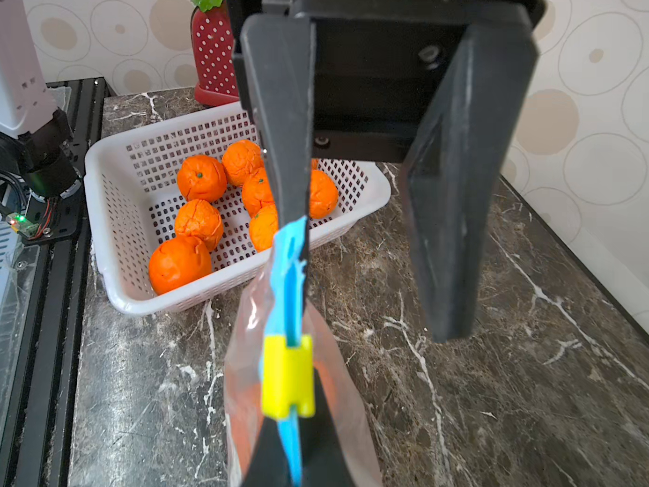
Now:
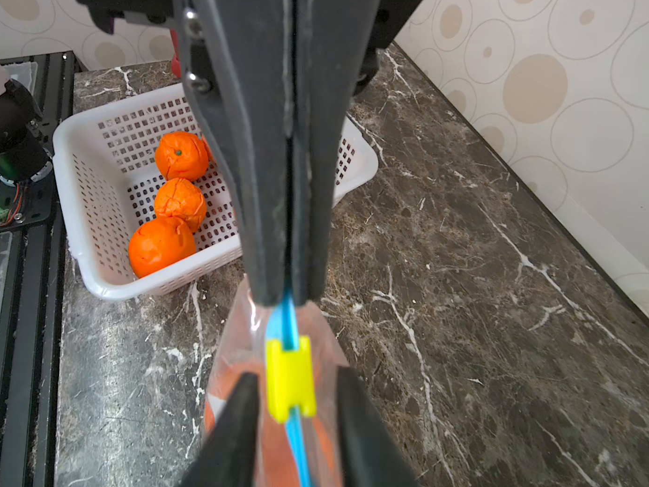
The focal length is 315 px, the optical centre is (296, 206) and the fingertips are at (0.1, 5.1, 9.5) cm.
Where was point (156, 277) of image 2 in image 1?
[174, 294]
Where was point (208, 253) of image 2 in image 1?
[224, 273]
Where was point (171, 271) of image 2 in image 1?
[188, 289]
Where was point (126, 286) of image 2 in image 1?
[146, 302]
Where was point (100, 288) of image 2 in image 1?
[123, 303]
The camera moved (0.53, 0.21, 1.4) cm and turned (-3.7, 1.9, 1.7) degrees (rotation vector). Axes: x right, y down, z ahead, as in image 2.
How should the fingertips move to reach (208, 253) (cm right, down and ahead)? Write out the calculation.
Same point in image 1: (224, 273)
Lens distortion: small
With the camera's turn undone = (224, 273) rotated by (3.7, -1.9, -1.7) degrees = (216, 255)
Disparity in x = 216 − 208 = 8 px, too small to triangulate
Depth by eye ≈ 31.3 cm
Right of the camera ≈ -8.7 cm
Down from the camera ≈ 4.3 cm
From the fingertips = (right, down, depth) − fingertips = (-8.7, 4.3, 31.3) − (0.1, 5.1, 9.5) = (-8.8, -0.8, 21.8) cm
Between the fingers? no
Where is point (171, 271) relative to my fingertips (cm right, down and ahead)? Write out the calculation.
Same point in image 1: (188, 289)
Lens distortion: small
With the camera's turn undone = (188, 289) rotated by (3.7, -1.9, -1.7) degrees = (180, 272)
Disparity in x = 180 − 171 = 9 px, too small to triangulate
Depth by eye ≈ 29.9 cm
Right of the camera ≈ -11.9 cm
Down from the camera ≈ 5.8 cm
From the fingertips = (right, down, depth) − fingertips = (-11.9, 5.8, 29.9) − (0.1, 5.1, 9.5) = (-12.0, 0.7, 20.4) cm
Between the fingers? no
